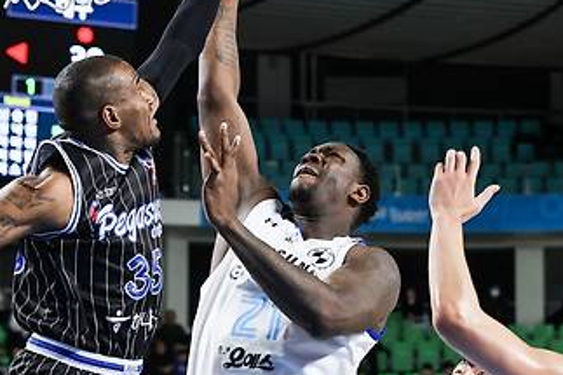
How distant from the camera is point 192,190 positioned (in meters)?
27.5

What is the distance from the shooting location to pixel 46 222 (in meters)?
5.61

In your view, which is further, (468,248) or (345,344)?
(468,248)

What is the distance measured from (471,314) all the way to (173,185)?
22.7 metres

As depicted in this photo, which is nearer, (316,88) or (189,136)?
(189,136)

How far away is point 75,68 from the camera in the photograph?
19.4 ft

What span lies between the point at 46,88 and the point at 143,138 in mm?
15767

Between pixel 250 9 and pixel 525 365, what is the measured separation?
25.1 m

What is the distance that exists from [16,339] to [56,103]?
2081 cm

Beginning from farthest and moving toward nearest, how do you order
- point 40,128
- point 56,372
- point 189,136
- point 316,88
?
point 316,88 → point 189,136 → point 40,128 → point 56,372

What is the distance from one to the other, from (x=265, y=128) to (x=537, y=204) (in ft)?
15.4

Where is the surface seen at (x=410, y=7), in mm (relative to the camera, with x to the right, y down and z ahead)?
(2106, -2935, 29995)

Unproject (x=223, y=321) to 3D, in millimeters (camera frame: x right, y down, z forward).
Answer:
(-192, 448, 6084)

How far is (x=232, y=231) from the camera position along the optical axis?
17.6 ft

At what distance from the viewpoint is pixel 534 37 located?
3153 centimetres

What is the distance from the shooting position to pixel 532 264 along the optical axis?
1235 inches

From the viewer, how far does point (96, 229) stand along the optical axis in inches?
226

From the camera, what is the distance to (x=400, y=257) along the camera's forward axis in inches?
1289

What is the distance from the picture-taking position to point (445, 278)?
483 cm

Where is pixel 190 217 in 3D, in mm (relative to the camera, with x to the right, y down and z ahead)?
(-1375, 449, 27651)

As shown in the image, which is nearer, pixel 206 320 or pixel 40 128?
pixel 206 320

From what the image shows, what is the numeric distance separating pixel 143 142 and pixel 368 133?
83.4ft

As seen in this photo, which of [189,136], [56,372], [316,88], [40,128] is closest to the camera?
[56,372]
